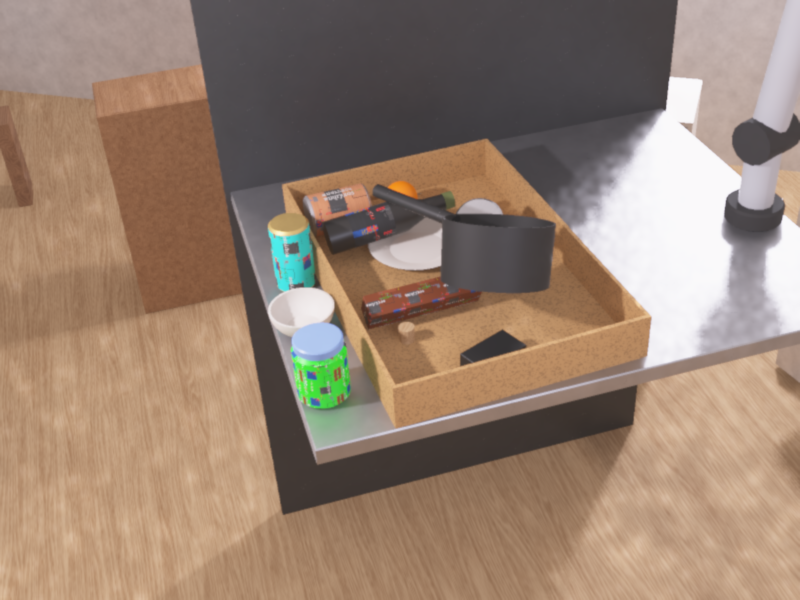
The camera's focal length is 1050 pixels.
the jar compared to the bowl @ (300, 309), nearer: jar
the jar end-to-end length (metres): 0.12
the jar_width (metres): 0.08
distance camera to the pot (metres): 1.50
